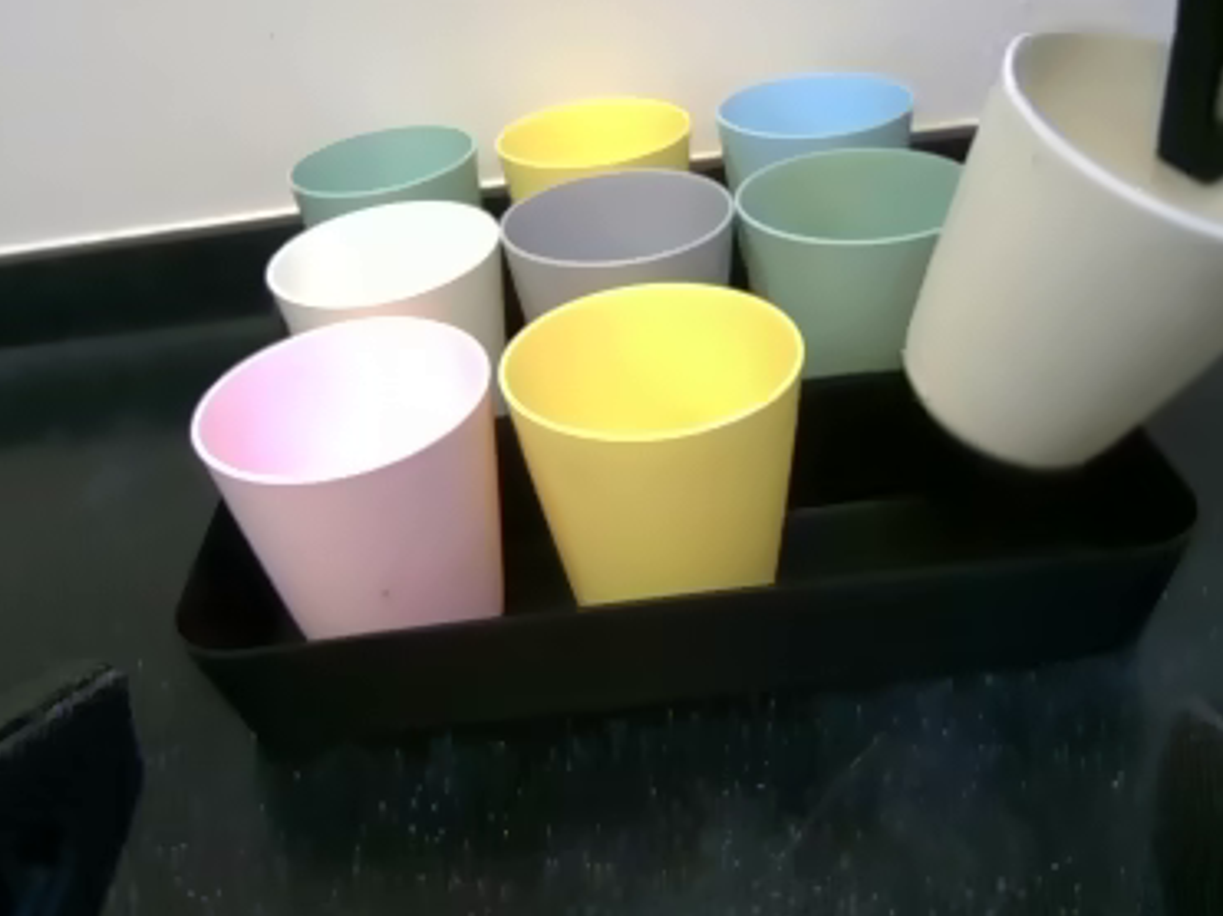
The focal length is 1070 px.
Which has more distance from the camera: the pink cup seen at (341, 426) or the white cup seen at (1112, 268)?
Answer: the pink cup
The pink cup seen at (341, 426) less wide than 0.041 meters?
Answer: no
Check whether the width of the yellow cup seen at (651, 370) is under 0.03 meters.
Answer: no
Along the viewing direction, how far away is the yellow cup seen at (651, 370)? Answer in meters.
Answer: 0.295 meters
Estimate the distance that separates the mint cup seen at (842, 212) and the yellow cup seen at (651, 370). Answer in meters.
Answer: 0.107 meters
